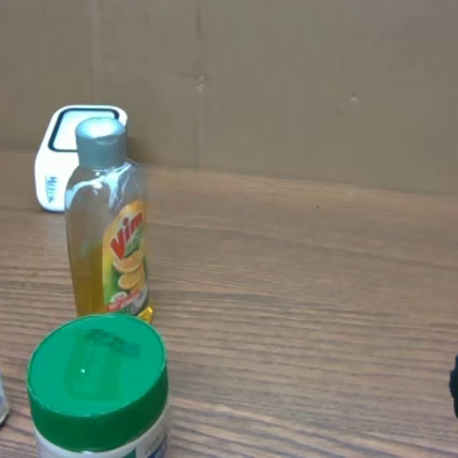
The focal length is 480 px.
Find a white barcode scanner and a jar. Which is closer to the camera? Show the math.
White barcode scanner: pixel (57, 157), depth ≈ 51.2 cm
Jar: pixel (95, 378), depth ≈ 21.3 cm
Compare the depths: 21.3 < 51.2
Answer: jar
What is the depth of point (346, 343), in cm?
36.1
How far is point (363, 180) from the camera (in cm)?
61.9
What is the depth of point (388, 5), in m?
0.53
